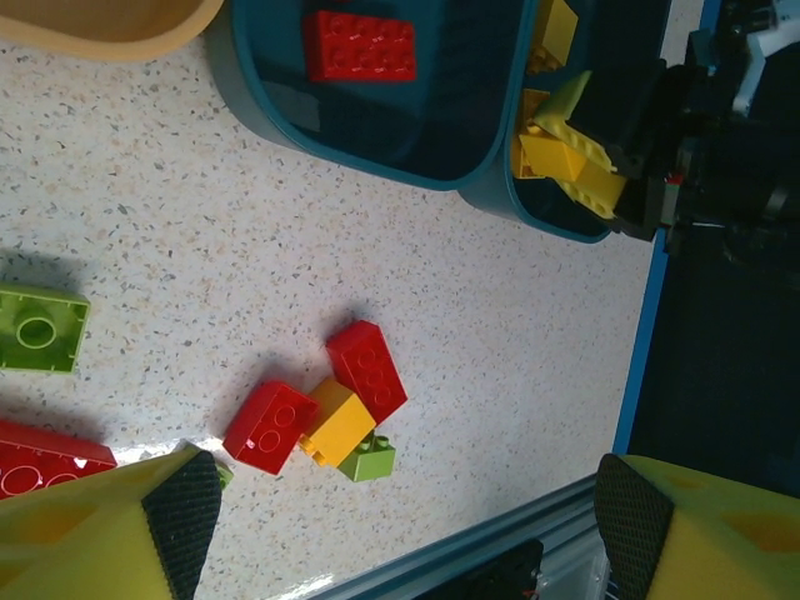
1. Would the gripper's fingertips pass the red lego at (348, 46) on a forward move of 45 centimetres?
Yes
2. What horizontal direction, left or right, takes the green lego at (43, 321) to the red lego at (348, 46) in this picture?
Right
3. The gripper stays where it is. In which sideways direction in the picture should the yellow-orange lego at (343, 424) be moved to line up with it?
Right
